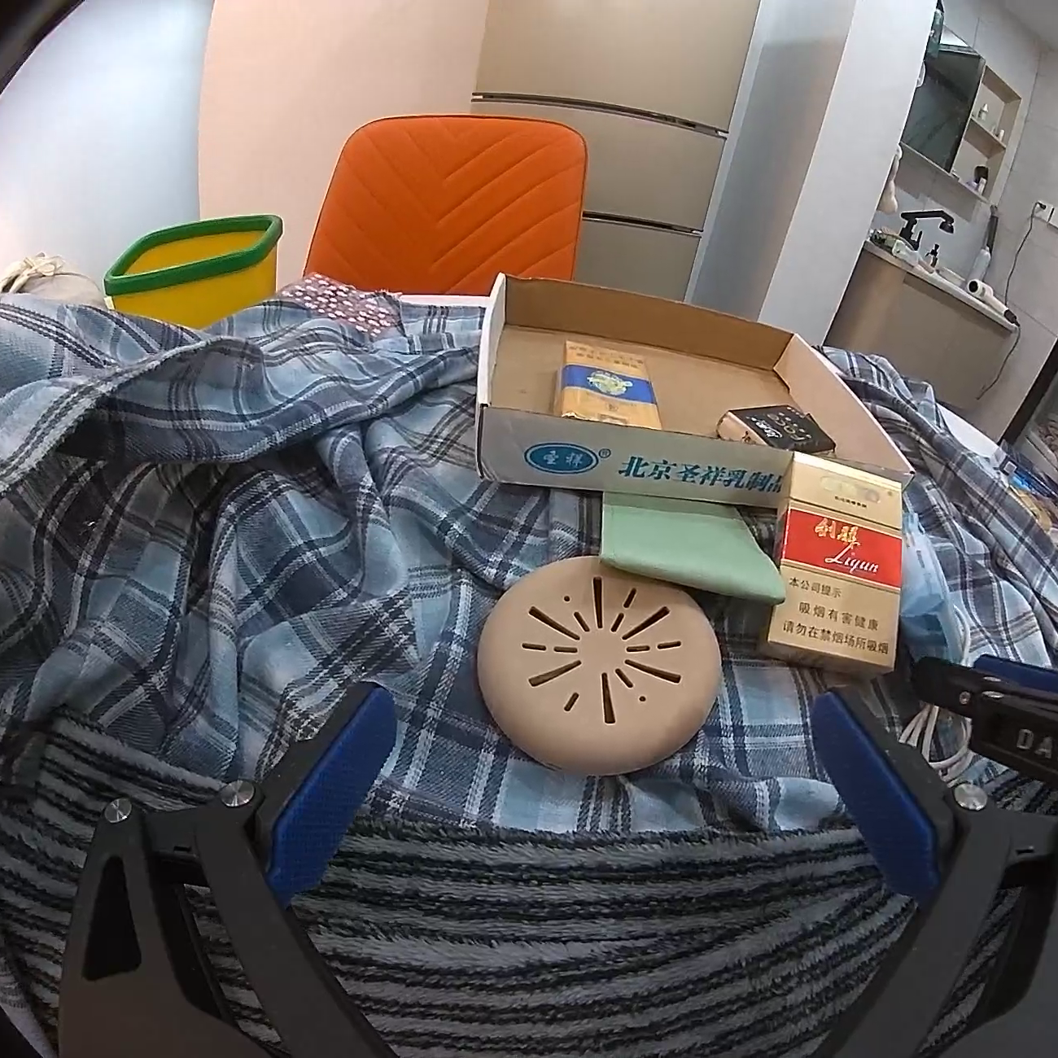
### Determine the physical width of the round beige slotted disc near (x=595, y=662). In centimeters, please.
7.8 centimeters

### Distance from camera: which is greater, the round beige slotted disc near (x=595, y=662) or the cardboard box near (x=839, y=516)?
the cardboard box

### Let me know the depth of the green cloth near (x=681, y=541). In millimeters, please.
190 millimeters

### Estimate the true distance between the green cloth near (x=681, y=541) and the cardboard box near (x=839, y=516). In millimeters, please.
70 millimeters

